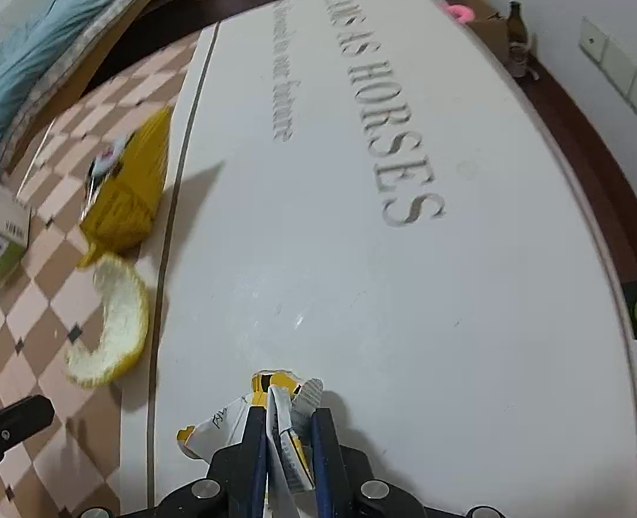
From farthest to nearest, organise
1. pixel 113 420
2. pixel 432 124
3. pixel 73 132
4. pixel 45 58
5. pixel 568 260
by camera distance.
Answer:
pixel 45 58, pixel 73 132, pixel 432 124, pixel 113 420, pixel 568 260

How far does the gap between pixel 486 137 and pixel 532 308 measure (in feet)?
0.324

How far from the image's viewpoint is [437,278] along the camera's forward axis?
0.151 m

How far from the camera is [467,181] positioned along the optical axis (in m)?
0.170

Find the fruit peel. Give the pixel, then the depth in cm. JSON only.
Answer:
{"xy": [115, 326], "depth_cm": 17.2}

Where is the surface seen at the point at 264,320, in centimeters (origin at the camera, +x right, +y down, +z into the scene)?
(-2.5, 2.8, 16.3)

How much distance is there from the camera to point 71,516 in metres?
0.137

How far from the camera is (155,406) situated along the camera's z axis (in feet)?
0.517

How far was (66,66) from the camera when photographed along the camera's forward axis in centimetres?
68.8

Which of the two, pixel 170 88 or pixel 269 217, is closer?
pixel 269 217

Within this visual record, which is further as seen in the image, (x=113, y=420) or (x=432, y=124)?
(x=432, y=124)

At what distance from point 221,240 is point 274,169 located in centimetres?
5.2

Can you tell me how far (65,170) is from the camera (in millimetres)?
312

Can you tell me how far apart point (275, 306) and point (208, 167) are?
0.116m

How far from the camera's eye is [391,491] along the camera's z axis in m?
0.067

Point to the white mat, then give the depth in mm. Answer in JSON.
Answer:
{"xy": [410, 309], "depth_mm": 148}

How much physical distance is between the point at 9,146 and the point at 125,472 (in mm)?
739

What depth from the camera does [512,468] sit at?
106mm

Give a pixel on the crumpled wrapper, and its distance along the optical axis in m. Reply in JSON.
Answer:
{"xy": [286, 433], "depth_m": 0.100}

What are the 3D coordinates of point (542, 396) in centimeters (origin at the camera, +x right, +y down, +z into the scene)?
(8.9, 4.9, 11.6)
